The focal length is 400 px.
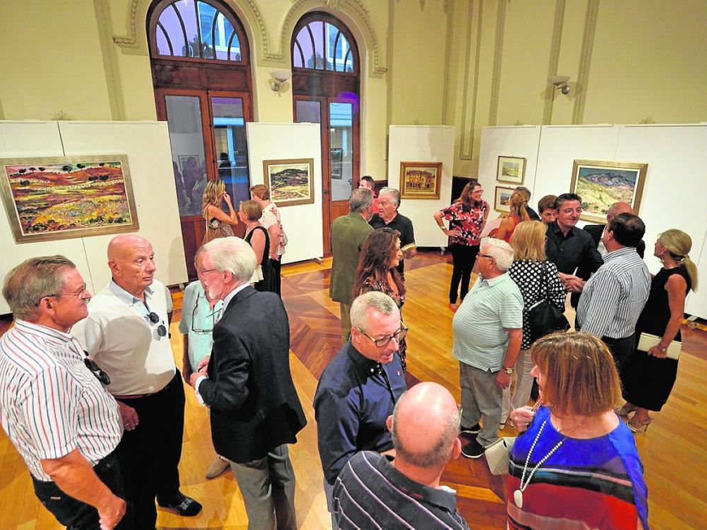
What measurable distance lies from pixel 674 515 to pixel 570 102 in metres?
6.42

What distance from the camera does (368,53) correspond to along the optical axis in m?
7.93

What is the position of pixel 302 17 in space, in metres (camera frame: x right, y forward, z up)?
(-0.90, 7.33, 4.44)

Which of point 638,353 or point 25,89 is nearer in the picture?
point 638,353

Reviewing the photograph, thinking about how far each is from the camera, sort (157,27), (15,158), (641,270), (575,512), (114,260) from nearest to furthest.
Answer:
(575,512) → (114,260) → (641,270) → (15,158) → (157,27)

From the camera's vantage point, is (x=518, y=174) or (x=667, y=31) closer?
(x=667, y=31)

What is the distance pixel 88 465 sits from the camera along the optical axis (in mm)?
1634

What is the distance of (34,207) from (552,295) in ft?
20.4

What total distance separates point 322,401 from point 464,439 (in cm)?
197

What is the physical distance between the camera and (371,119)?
8273mm

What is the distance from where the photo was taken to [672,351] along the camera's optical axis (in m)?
2.77

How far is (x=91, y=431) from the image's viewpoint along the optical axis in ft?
5.67

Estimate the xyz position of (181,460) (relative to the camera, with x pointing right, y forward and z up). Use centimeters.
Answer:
(-130, 317, -149)

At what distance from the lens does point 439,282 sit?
6748 mm

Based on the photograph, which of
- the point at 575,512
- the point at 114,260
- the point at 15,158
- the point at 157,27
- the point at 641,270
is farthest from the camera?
the point at 157,27

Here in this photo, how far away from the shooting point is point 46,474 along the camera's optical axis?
163cm

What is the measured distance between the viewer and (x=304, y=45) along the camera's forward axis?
24.6 feet

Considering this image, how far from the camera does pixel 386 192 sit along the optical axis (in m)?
4.50

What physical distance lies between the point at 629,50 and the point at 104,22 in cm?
763

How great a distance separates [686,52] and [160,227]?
7942 mm

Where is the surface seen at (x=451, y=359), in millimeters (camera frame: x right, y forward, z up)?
(1085, 4353, -1032)

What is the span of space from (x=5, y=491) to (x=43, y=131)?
14.1 feet

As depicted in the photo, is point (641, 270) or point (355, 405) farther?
point (641, 270)
